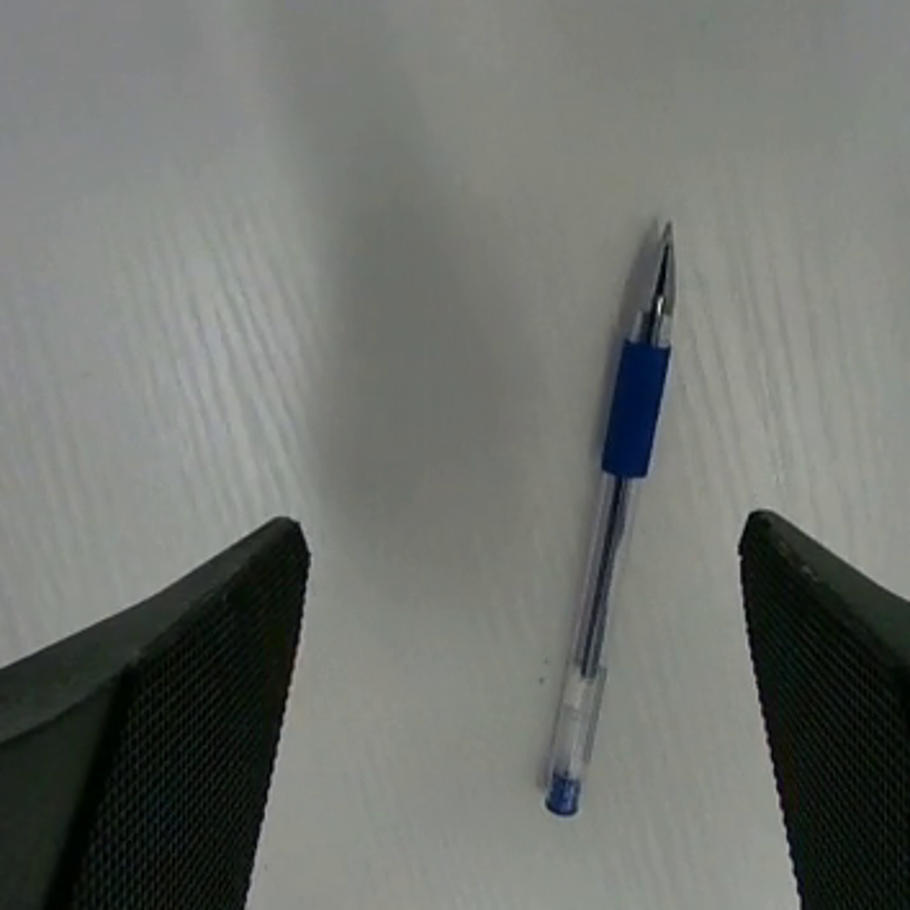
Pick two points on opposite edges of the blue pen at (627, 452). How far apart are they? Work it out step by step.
Actual size ≈ 13.9 cm
Edges: (561, 813), (669, 223)
Size in the image = √((669 − 561)² + (813 − 223)²) = 600 px
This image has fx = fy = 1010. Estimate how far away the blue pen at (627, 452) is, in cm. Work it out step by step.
Depth = focal length × actual size / size in the image = 1010 × 13.9 / 600 = 23.4 cm
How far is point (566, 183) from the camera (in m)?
0.212
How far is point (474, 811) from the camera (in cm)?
24.2
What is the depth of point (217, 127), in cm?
20.4
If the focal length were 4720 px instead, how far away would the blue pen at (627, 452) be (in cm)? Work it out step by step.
Depth = focal length × actual size / size in the image = 4720 × 13.9 / 600 = 109.3 cm
